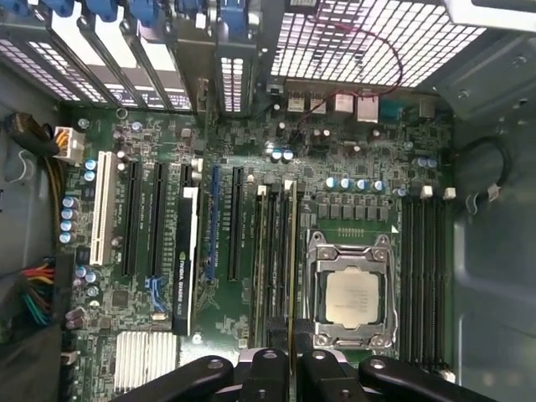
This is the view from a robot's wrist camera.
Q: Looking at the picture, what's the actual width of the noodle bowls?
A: not in view
